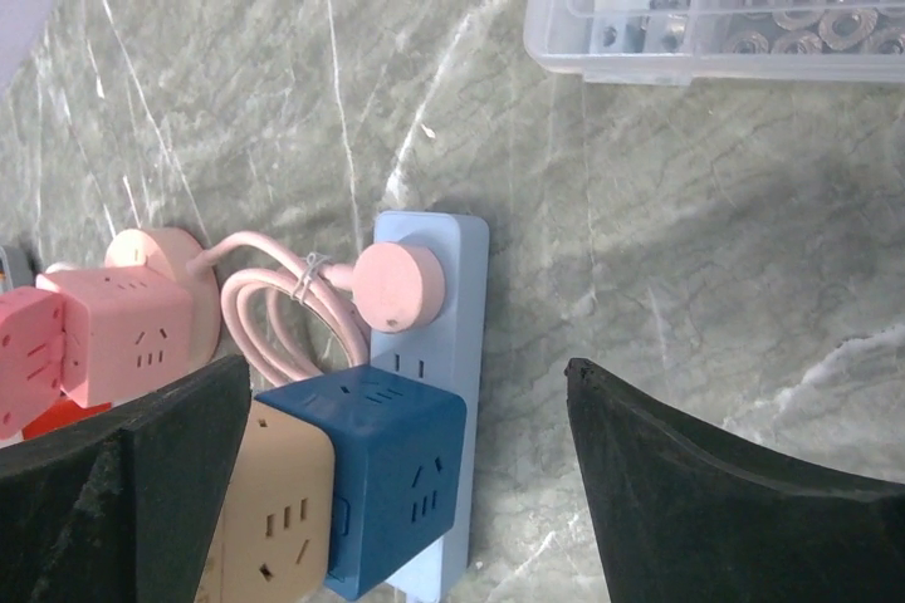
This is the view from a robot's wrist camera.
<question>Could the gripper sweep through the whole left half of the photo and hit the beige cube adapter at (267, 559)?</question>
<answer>yes</answer>
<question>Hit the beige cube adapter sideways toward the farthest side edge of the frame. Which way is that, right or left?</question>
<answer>right</answer>
